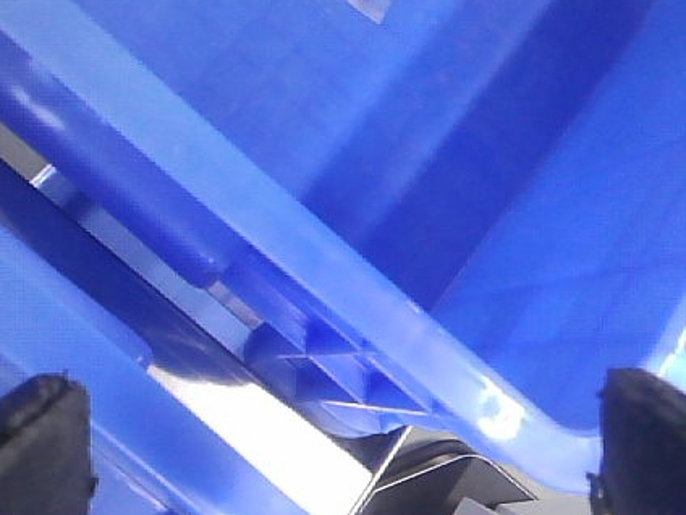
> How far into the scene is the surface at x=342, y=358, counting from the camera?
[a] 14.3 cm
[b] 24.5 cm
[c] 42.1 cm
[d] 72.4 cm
[b] 24.5 cm
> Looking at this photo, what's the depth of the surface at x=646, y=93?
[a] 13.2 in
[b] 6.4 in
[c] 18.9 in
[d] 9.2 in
[a] 13.2 in
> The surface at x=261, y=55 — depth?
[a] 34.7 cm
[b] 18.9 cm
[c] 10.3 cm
[a] 34.7 cm
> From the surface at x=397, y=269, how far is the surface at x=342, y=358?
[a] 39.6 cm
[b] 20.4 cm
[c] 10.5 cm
[c] 10.5 cm
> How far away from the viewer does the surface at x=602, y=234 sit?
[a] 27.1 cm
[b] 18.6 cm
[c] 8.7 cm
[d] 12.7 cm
[a] 27.1 cm
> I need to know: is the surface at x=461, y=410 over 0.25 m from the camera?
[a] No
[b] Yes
[a] No
